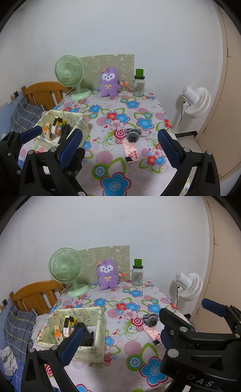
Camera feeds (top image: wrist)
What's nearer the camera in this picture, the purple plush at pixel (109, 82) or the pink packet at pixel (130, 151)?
the pink packet
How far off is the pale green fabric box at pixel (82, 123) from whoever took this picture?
about 298 mm
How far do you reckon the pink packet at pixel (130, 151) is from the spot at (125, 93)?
about 472 mm
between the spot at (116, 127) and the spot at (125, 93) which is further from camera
the spot at (125, 93)
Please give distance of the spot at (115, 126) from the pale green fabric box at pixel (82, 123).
about 151 mm
